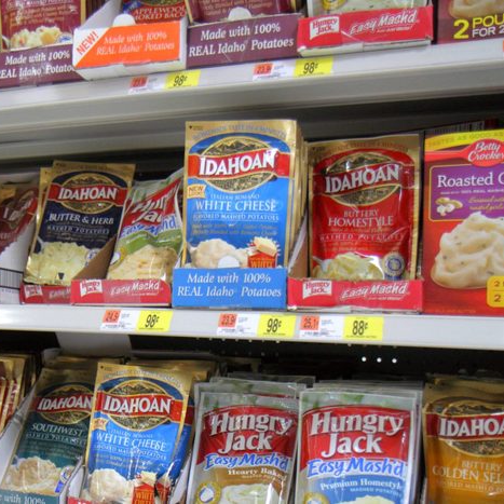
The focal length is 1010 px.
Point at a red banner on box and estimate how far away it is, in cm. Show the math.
Pixel: (355, 295)
Edge pixels: (287, 293), (422, 296)
Size in pixels = sqrt((422 - 287)^2 + (296 - 293)^2) = 135 px
True size: about 13.6 cm
Distance from the camera = focal length * true size / size in pixels = 1010 * 13.6 / 135 = 101.7 cm
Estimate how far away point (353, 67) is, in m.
1.03
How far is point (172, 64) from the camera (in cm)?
109.7
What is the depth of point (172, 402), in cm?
116.2
